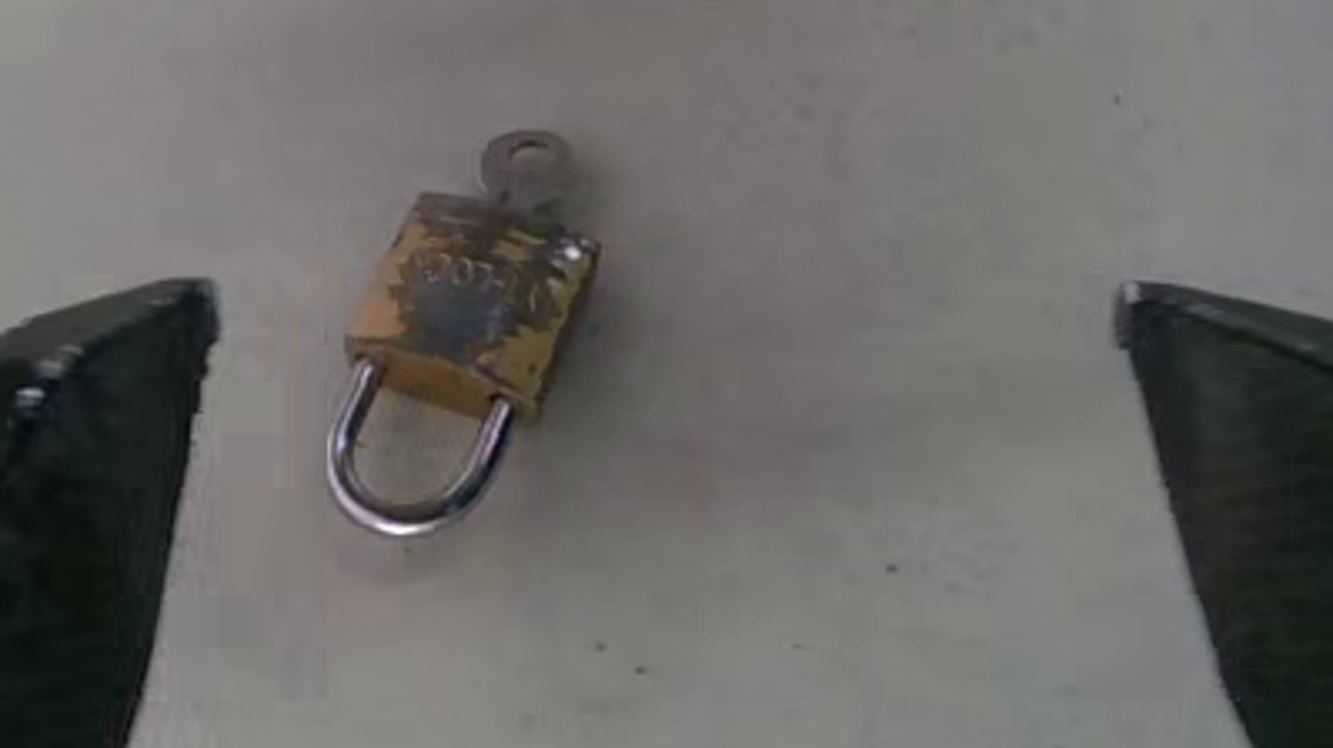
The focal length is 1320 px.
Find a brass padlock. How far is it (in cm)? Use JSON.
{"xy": [486, 278], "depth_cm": 14.8}
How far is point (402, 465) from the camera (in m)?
0.147
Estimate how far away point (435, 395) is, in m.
0.148
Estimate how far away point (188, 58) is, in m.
0.181
